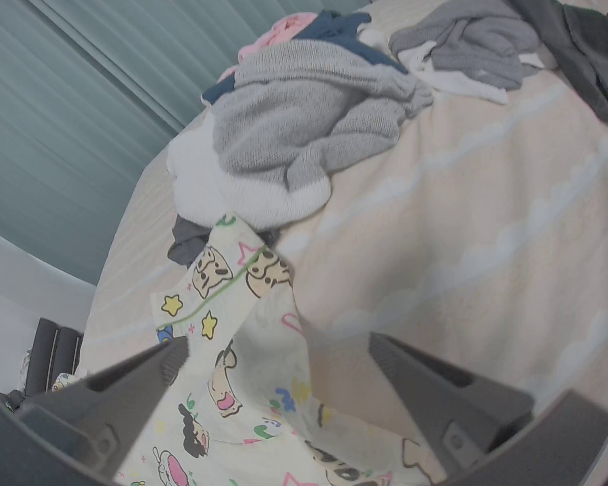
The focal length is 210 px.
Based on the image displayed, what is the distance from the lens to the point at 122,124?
73.1cm

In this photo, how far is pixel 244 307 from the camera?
0.453ft

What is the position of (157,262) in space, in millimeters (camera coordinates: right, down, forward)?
(-225, 33, 276)

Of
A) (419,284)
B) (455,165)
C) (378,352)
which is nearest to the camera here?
(378,352)

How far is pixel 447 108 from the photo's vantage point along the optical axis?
15.7cm

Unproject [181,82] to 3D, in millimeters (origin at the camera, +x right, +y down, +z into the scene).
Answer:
(-564, -773, 730)

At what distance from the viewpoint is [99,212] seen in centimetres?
98.0

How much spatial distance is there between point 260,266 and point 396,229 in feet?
0.303

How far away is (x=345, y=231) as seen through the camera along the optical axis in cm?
14.9

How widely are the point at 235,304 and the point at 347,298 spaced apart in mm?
79

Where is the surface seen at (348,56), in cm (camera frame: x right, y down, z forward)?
(4.5, -16.1, 14.4)

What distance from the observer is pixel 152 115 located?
2.541 feet

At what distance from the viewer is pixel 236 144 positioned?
0.148 m

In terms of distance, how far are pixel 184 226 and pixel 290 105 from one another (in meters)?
0.147

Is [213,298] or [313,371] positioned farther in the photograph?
[213,298]

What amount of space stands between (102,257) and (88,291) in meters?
0.454

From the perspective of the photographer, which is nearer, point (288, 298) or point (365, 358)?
point (365, 358)

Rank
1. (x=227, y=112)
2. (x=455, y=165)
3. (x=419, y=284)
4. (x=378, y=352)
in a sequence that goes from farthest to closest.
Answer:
(x=227, y=112) > (x=455, y=165) > (x=419, y=284) > (x=378, y=352)

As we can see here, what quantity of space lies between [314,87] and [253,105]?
54 mm

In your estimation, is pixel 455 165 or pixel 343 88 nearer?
pixel 455 165

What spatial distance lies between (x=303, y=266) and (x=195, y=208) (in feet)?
0.343

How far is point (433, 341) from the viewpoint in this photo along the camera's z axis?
0.094m

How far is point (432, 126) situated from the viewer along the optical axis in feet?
0.509
